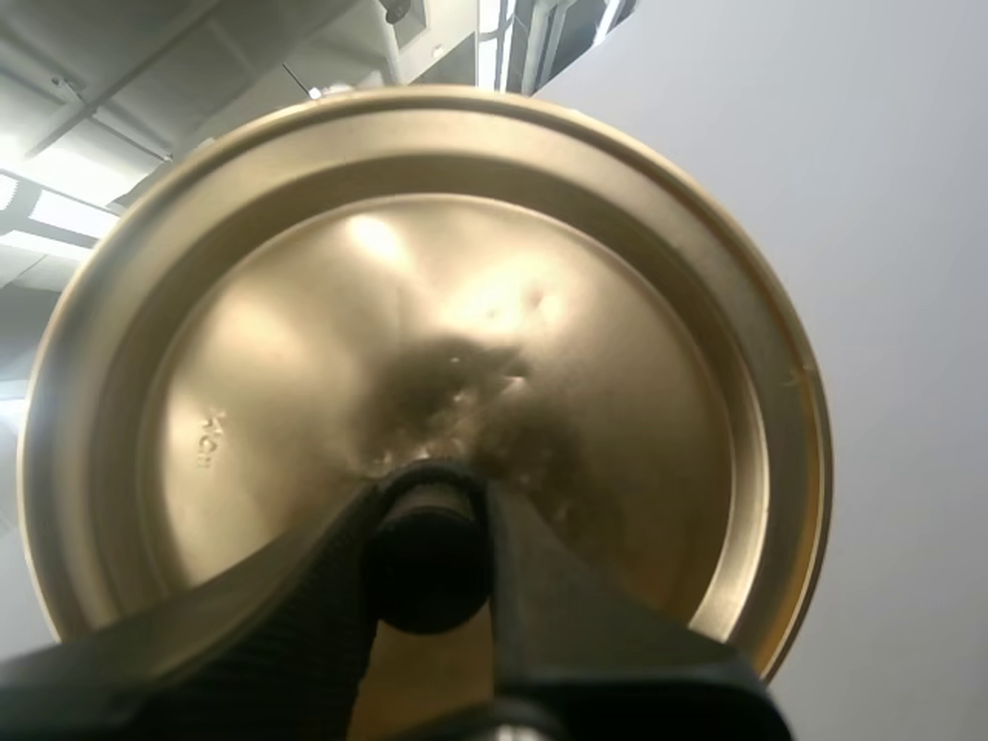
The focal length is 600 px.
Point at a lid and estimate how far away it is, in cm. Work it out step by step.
Location: (386, 278)
Opposite edges: (43, 351), (821, 392)
Apparent span = √((821 − 43)² + (392 − 351)²) = 779 px
Actual span ≈ 19.1 cm
Distance from the camera = focal length × actual span ÷ apparent span = 600 × 19.1 ÷ 779 = 14.7 cm
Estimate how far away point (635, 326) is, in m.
0.157
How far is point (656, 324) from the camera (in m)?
0.158
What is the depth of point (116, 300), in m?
0.144
